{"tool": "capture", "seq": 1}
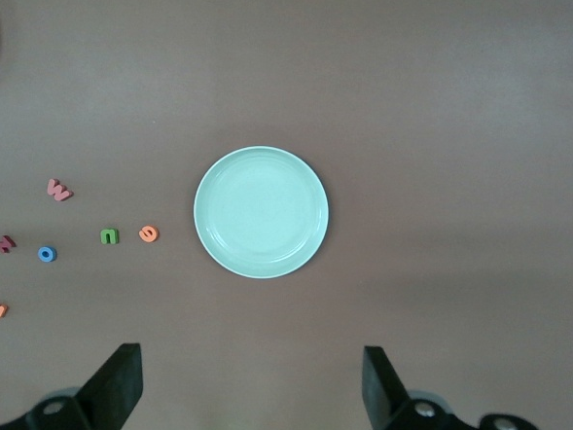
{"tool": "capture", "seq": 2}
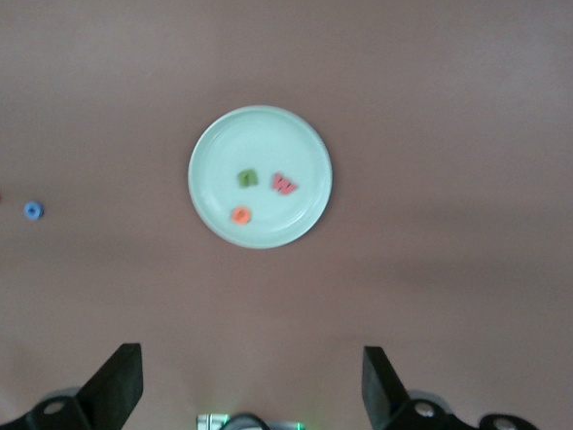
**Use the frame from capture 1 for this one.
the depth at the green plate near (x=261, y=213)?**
57.5 centimetres

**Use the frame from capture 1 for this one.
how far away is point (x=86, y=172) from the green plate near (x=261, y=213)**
28.0 centimetres

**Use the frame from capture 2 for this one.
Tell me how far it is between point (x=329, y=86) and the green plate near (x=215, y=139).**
17.2 centimetres

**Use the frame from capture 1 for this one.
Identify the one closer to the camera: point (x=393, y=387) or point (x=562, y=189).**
point (x=393, y=387)

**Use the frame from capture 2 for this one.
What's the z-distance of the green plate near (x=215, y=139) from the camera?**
52.6 centimetres

